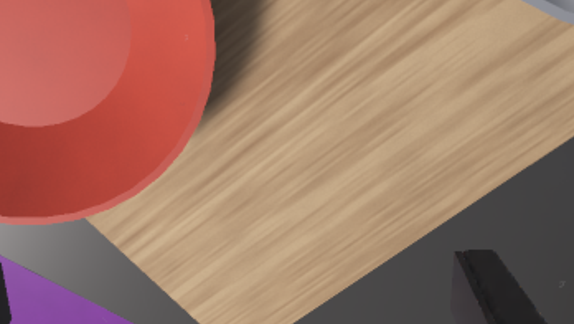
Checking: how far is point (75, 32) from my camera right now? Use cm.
roughly 23.9cm
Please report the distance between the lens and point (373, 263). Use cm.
roughly 28.8cm
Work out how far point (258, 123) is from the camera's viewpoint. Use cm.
roughly 25.9cm
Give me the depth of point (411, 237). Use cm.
roughly 28.2cm
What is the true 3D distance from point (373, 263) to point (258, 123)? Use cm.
roughly 7.9cm
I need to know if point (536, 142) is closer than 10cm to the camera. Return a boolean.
false
